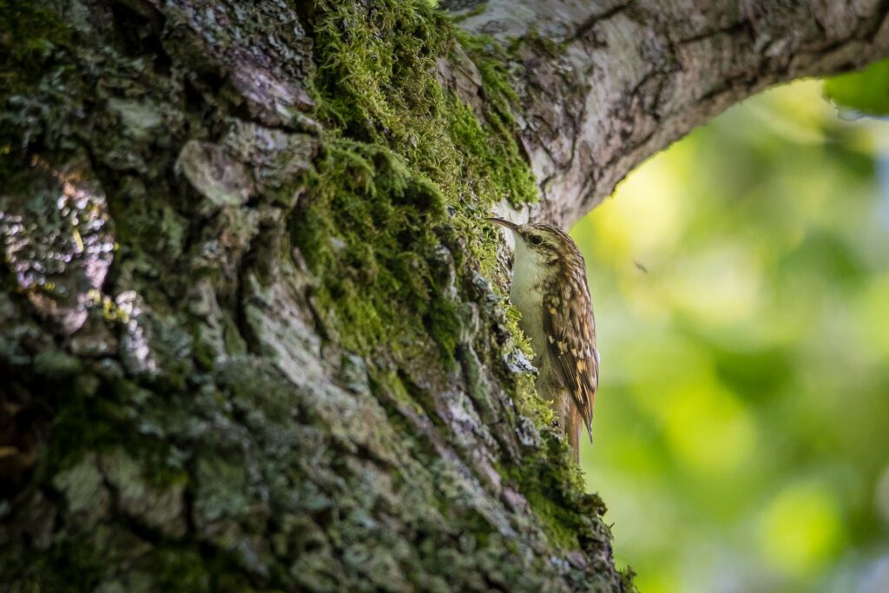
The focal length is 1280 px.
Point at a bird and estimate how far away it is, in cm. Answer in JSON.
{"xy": [557, 323], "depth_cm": 60.4}
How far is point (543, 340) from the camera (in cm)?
59.8
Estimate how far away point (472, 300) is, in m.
0.413
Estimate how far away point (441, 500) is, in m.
0.370
